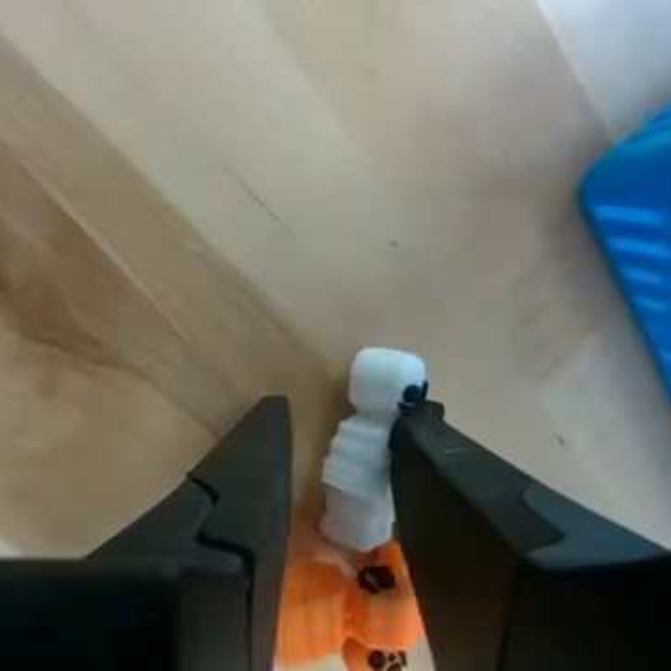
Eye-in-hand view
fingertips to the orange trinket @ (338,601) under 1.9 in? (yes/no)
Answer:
Yes
